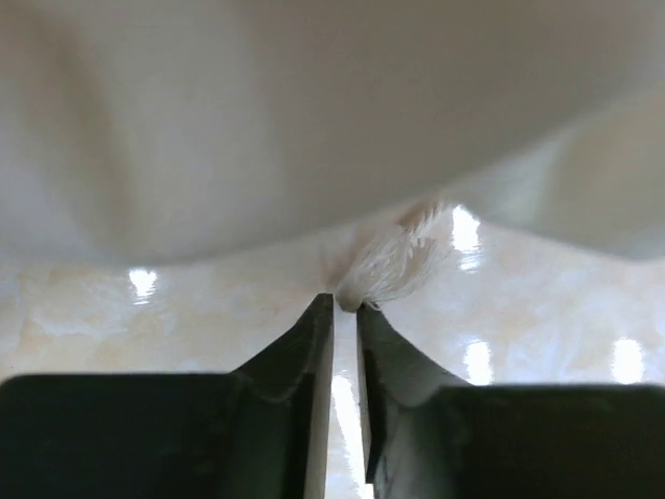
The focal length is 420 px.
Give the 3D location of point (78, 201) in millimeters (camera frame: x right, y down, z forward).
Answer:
(-83, -16, 137)

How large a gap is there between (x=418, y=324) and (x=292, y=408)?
11.6cm

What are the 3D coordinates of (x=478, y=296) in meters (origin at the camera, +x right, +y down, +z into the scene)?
(0.057, 0.018, 0.162)

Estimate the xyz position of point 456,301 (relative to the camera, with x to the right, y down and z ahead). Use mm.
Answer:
(48, 20, 162)

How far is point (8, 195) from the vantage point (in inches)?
5.28

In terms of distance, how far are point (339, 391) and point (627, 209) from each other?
132 mm

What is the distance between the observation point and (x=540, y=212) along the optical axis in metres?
0.151

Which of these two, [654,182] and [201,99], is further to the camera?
[654,182]

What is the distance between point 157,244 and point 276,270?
4.1 cm

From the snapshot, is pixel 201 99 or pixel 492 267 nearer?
pixel 201 99

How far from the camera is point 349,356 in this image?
6.59 inches

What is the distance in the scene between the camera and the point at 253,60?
12.6 centimetres

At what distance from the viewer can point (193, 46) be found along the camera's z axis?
0.123m

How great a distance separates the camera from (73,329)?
0.153 metres

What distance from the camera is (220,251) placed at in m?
0.147

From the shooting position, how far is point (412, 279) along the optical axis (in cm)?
15.6

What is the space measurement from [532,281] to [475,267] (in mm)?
25

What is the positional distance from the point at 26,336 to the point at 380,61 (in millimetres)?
156

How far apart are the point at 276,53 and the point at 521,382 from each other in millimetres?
160

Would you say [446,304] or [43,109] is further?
[446,304]

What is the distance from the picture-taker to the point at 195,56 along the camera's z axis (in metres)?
0.124
